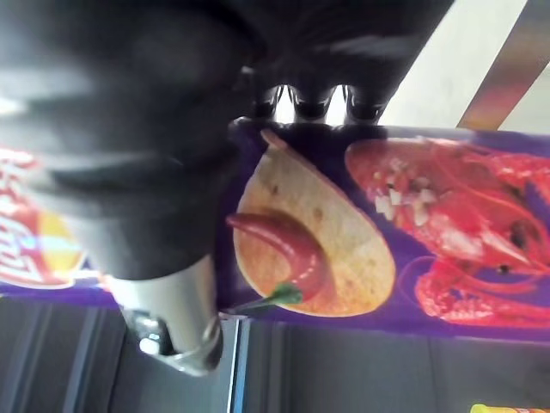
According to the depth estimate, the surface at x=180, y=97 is 0.043m from the camera.
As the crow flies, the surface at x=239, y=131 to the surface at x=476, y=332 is 0.096m.
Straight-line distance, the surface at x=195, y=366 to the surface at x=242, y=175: 0.058m.
